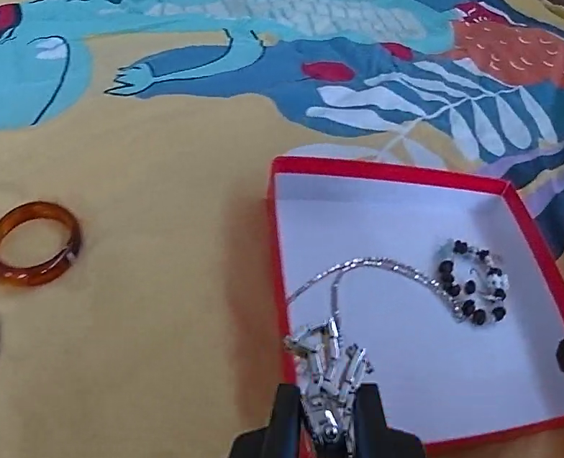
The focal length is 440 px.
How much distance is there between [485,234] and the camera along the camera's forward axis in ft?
1.120

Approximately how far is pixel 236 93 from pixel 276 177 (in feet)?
0.517

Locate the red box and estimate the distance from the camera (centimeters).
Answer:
(526, 354), 26.8 centimeters

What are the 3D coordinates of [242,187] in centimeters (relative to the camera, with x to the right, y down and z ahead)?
(-3.0, -3.2, 34.0)

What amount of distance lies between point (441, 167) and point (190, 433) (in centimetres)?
31.5

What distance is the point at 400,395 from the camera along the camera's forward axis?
0.239m

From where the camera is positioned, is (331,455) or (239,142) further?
(239,142)

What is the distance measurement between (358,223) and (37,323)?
23.7 centimetres

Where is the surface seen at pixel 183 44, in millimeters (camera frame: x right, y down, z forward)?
(-126, -230, 507)

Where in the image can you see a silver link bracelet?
(330,372)

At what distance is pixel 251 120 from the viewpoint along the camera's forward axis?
15.72 inches

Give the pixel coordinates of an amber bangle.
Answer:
(34, 253)

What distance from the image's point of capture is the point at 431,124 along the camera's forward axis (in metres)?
0.439

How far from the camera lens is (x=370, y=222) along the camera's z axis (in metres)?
0.333

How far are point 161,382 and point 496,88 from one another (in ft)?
1.800

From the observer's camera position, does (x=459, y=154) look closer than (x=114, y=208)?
No

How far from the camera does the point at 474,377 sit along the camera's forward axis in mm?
252

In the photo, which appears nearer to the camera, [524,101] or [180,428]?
[180,428]

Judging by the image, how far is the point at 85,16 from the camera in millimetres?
571

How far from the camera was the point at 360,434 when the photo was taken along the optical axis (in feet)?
0.298
